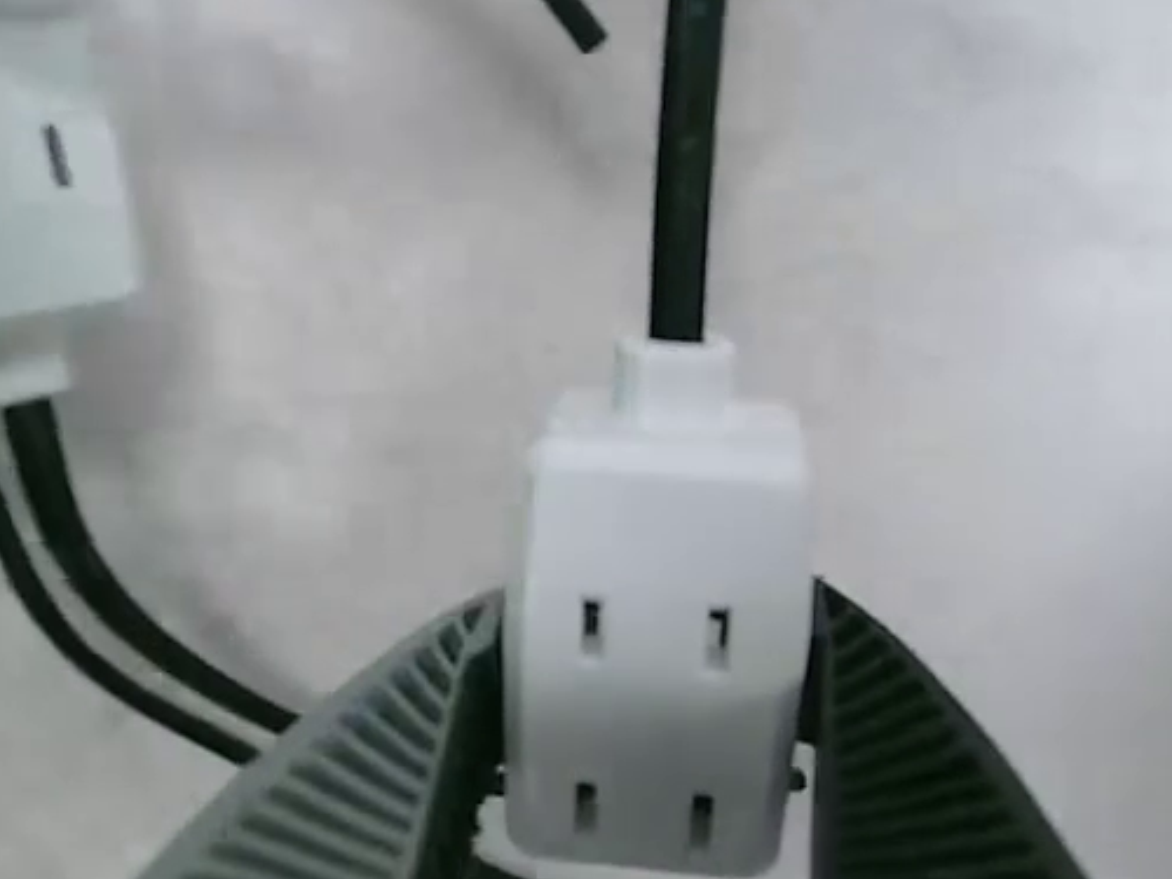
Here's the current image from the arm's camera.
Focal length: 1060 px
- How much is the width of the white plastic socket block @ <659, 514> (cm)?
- 3.1cm, roughly.
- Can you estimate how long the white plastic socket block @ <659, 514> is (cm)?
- Somewhere around 5.6cm.
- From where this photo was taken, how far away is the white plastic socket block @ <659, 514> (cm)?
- It's 10.9cm away.
